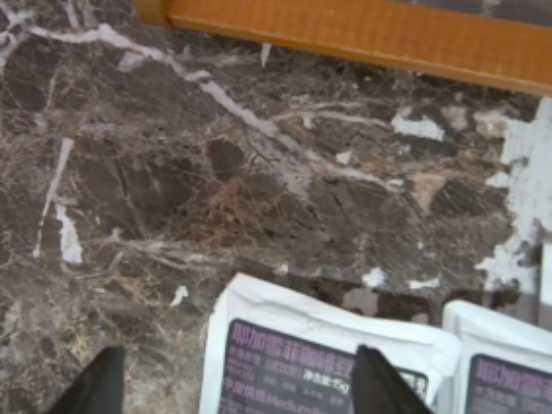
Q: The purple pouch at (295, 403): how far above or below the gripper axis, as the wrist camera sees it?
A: About 6.7 centimeters down.
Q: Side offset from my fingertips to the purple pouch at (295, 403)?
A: Estimate: 2.4 centimeters right.
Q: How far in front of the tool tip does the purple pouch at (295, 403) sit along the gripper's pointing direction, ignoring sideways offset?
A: It's 3.2 centimeters.
